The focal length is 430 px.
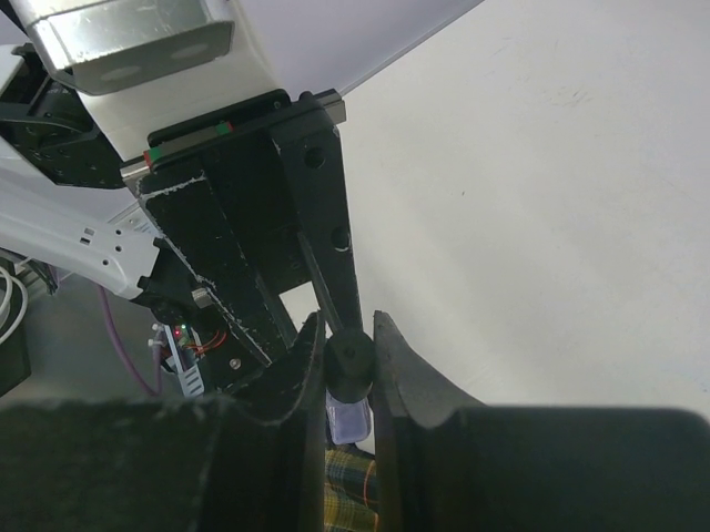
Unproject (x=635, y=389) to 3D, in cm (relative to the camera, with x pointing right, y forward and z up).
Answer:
(25.8, 39.6, -10.9)

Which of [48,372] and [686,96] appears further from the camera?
[48,372]

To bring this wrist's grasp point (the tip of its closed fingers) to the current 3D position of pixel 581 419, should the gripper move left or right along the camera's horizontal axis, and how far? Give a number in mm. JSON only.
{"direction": "right", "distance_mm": 19}

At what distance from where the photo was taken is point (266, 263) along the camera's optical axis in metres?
0.188

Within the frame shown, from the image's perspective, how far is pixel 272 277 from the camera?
195mm

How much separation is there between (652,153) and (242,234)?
520 mm

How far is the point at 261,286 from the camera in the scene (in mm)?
161

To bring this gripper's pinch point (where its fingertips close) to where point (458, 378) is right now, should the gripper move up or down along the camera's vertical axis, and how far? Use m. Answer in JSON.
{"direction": "down", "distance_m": 0.094}

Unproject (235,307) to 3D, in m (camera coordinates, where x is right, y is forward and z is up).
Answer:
(-0.044, 0.159, -0.013)

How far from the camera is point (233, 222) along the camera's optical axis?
16.5cm

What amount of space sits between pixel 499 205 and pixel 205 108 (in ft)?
1.470

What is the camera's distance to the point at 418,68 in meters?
0.687

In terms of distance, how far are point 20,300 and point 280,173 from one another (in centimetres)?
74.9

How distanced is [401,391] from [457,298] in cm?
42.4

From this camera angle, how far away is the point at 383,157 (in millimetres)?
623

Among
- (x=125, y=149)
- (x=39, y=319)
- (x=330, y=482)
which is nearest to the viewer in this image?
(x=125, y=149)

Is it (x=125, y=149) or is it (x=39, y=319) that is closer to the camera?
(x=125, y=149)

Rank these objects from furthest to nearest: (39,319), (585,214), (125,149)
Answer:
1. (39,319)
2. (585,214)
3. (125,149)

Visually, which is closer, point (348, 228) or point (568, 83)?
point (348, 228)

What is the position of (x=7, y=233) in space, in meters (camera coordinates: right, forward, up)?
(-0.302, 0.370, 0.033)

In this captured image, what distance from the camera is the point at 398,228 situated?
0.559 meters

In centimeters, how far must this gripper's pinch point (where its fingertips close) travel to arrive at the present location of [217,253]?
5.2

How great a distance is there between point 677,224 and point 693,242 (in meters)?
0.025

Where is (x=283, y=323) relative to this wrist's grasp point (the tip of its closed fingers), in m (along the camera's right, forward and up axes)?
(-0.027, 0.018, -0.002)

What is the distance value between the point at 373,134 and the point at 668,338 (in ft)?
1.490

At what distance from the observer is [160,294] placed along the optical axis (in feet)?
1.460

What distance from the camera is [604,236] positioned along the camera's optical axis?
469 millimetres
